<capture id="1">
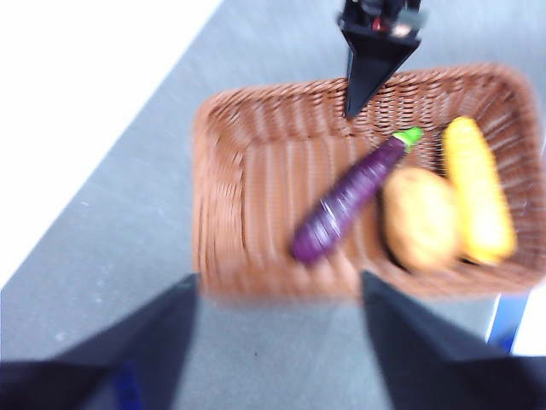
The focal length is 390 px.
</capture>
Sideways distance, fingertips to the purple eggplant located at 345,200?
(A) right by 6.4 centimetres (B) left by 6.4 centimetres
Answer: A
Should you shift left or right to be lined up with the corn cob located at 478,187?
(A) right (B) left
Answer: A
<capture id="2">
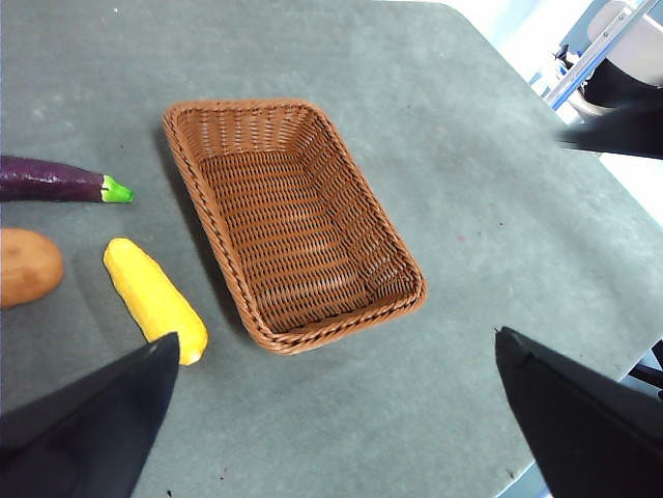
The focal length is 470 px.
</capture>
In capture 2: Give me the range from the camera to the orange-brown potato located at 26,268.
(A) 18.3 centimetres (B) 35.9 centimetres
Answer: B
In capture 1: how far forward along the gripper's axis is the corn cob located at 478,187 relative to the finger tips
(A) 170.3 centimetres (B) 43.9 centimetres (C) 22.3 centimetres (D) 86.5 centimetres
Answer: C
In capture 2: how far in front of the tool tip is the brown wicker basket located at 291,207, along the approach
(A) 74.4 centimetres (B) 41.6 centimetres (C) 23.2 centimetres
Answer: B
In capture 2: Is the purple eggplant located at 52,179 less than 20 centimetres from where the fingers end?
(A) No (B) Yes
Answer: A
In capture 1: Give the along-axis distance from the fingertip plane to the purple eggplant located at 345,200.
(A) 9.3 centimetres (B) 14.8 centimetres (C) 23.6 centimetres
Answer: C
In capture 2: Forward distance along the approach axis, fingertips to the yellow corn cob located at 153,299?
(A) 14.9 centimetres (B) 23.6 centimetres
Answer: B
